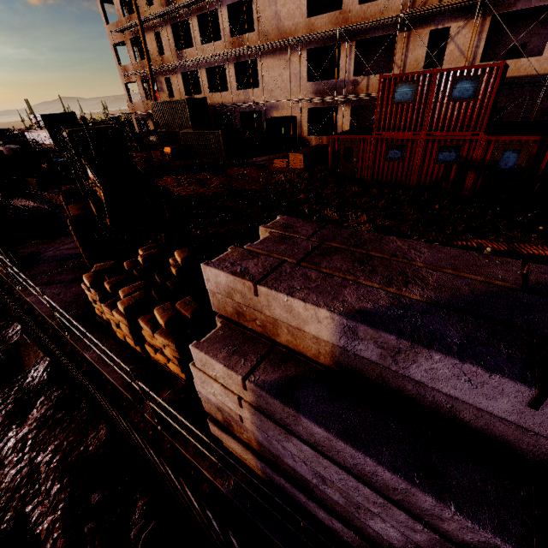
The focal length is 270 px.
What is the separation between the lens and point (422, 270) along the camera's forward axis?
293 cm

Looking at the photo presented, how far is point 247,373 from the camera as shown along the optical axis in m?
2.87

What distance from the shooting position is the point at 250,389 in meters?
2.83

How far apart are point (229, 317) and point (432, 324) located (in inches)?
92.7

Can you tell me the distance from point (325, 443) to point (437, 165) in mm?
15240

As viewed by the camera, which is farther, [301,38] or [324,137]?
[324,137]

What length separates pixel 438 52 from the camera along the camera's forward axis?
23203 millimetres

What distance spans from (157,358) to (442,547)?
5.23 m

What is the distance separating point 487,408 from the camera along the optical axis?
1.98m

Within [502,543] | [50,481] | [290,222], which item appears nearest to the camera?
[502,543]

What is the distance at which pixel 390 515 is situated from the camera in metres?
2.29

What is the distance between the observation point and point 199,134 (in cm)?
2569

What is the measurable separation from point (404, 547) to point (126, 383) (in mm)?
5205

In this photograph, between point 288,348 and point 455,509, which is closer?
point 455,509

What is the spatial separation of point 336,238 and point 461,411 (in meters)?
2.30

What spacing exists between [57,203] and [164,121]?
15.5 meters

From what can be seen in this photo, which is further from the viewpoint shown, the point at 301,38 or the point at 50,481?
the point at 301,38

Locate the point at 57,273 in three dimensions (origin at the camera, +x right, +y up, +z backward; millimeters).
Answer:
(-7619, 15, -9656)

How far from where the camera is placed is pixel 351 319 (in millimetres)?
2371

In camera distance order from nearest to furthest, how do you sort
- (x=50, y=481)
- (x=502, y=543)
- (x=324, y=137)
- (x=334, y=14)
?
1. (x=502, y=543)
2. (x=50, y=481)
3. (x=334, y=14)
4. (x=324, y=137)

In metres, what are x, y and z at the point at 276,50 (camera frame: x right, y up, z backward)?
(0.25, 18.86, -23.17)

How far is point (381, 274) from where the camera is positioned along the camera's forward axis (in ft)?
9.57

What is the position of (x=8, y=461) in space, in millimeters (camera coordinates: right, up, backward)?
(-10533, -7436, -10891)
